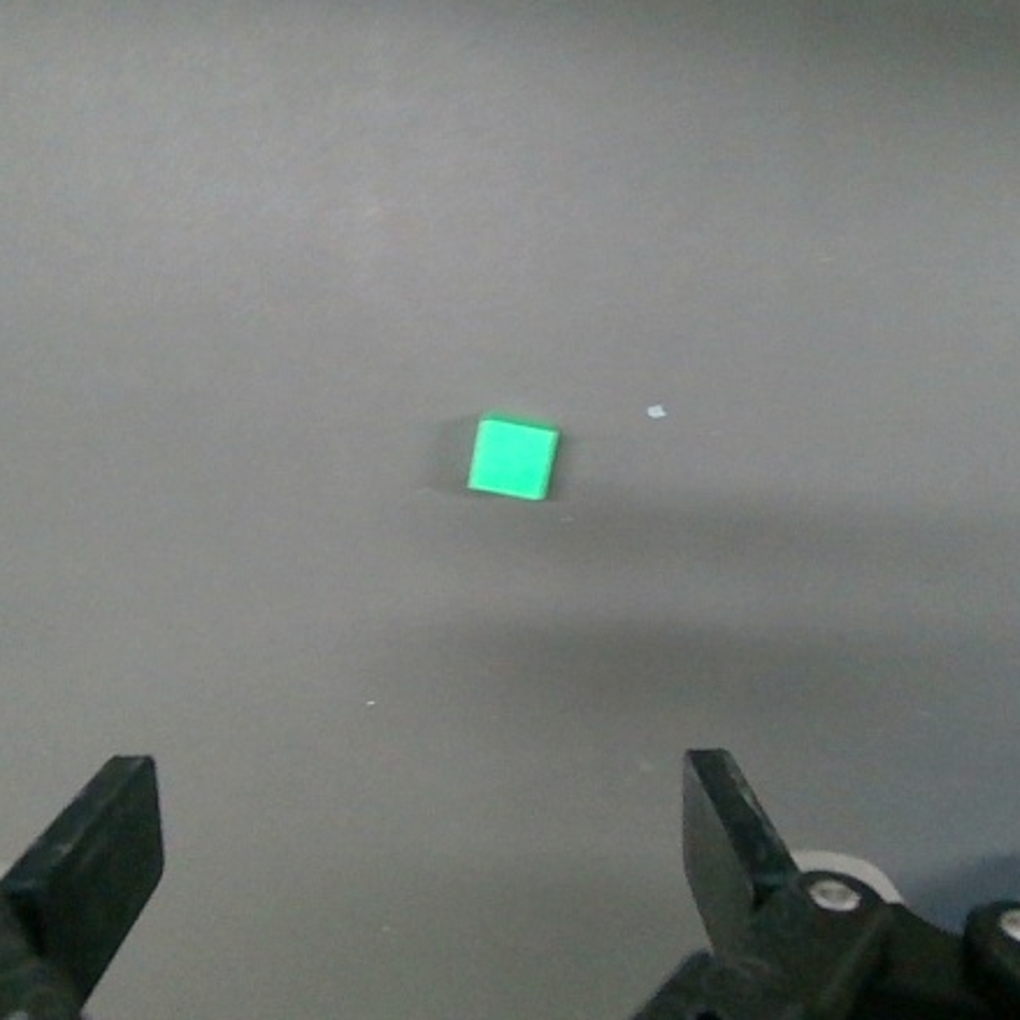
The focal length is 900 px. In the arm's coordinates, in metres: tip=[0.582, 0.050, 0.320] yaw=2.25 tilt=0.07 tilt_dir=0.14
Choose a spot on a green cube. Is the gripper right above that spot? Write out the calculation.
Green cube: pixel (512, 463)
Going straight down, the gripper lands at: (485, 498)
Offset right in the image ~ 0.015 m
Offset up in the image ~ 0.021 m
Image right, in the arm's axes = (cos(yaw), sin(yaw)) = (cos(2.25), sin(2.25)) = (-0.628, 0.778)
Image up, in the arm's axes = (-sin(yaw), cos(yaw)) = (-0.778, -0.628)
Move = offset right * image right + offset up * image up = 0.015 * (-0.628, 0.778) + 0.021 * (-0.778, -0.628) = (-0.026, -0.002) m
Goal = tip + move = (0.582, 0.050) + (-0.026, -0.002) = (0.556, 0.048) m
Length of the move = sqrt((-0.026)**2 + (-0.002)**2) = 0.026 m
Lined up (within 0.02 m)? 0.026 >= 0.02, so no
